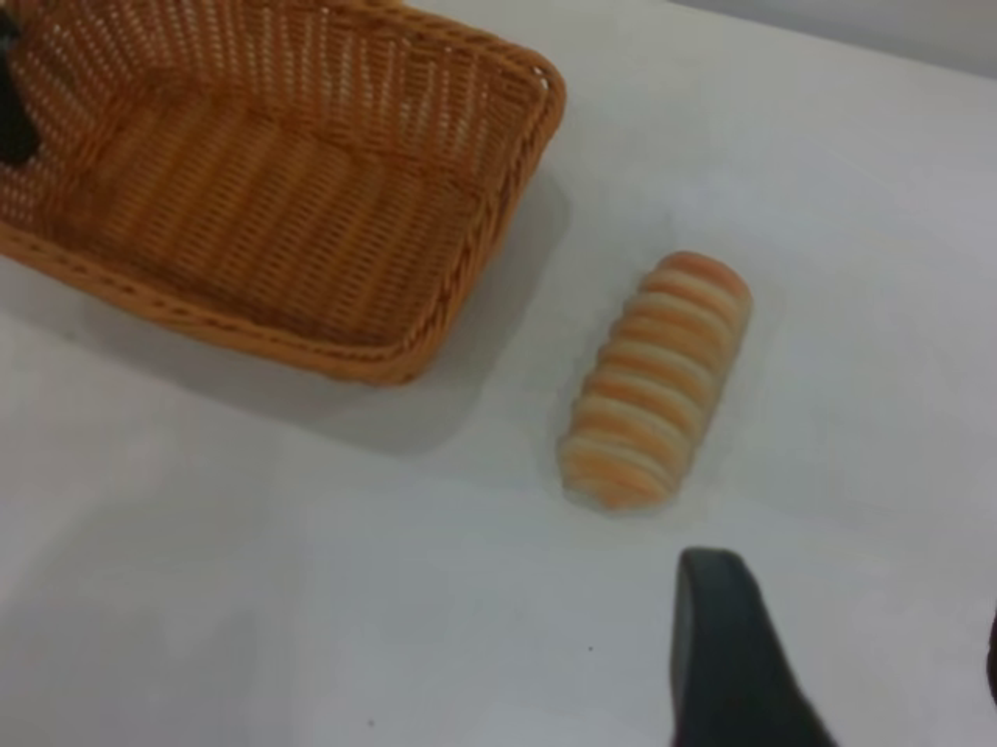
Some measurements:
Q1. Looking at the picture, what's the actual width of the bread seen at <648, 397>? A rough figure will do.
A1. It measures about 0.06 m.

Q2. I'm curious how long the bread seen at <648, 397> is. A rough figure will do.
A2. Around 0.14 m long.

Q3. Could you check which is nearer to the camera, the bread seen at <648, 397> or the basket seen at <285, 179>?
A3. The closer one is the bread.

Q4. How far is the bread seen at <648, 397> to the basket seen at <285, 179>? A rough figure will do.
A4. My estimate is 0.26 m.

